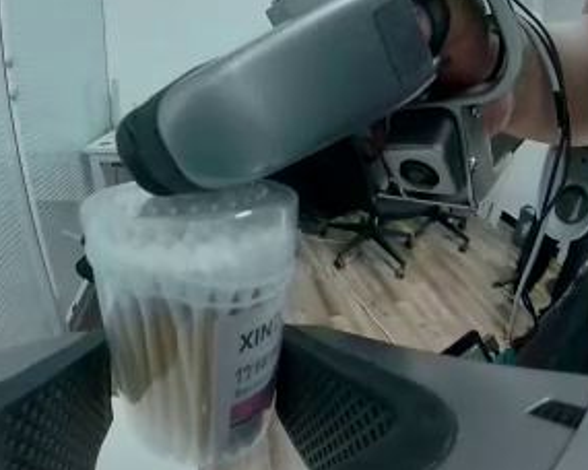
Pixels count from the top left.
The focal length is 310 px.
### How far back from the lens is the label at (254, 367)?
It's about 81mm away.

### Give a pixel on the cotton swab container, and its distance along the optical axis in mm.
(190, 347), 69mm

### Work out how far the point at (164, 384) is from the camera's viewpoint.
The camera is 74mm from the point at (164, 384).

